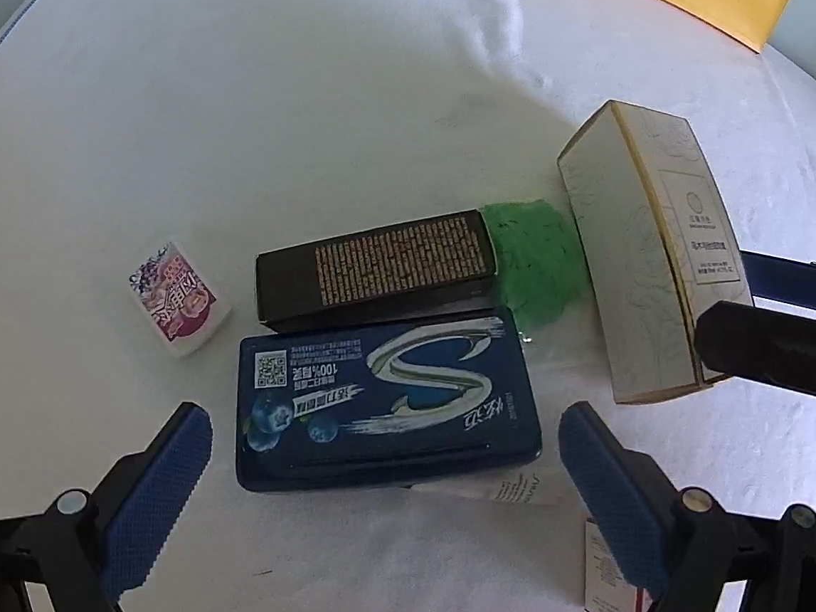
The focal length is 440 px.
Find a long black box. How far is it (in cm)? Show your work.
Pixel: (375, 270)
Endpoints: (257, 298), (493, 252)
Span in the image = √((493 - 257)² + (298 - 252)²) = 240 px
Actual span ≈ 7.8 cm
Depth = focal length × actual span / span in the image = 440 × 7.8 / 240 = 14.3 cm
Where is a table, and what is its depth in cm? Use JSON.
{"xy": [311, 98], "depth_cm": 19.2}
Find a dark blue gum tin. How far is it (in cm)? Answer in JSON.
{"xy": [383, 397], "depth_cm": 12.7}
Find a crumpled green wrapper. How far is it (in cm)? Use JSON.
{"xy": [533, 262], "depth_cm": 15.8}
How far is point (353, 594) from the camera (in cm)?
13.3
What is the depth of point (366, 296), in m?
0.14
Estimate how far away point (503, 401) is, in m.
0.13
